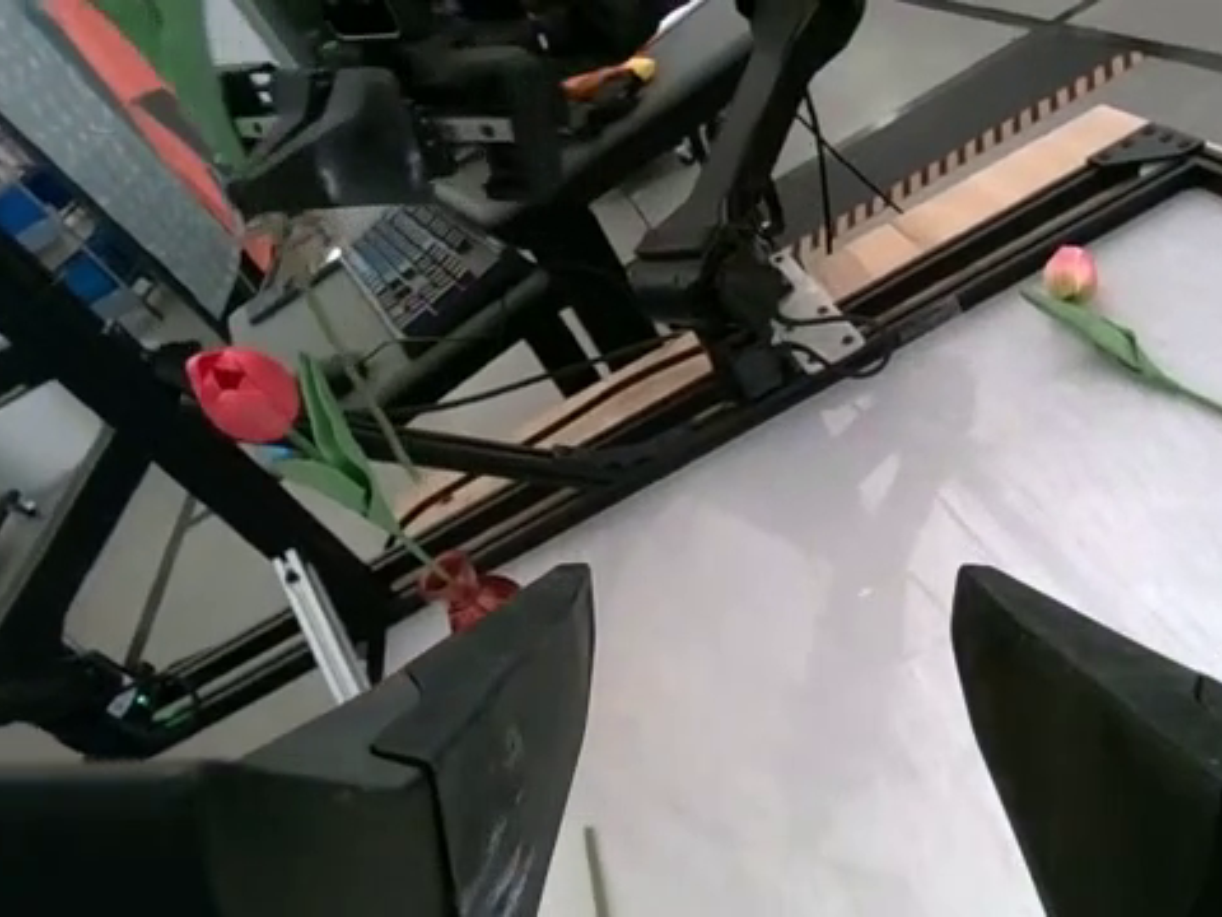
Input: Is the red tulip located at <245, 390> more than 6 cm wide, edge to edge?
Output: no
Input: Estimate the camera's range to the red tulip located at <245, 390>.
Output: 31.3 cm
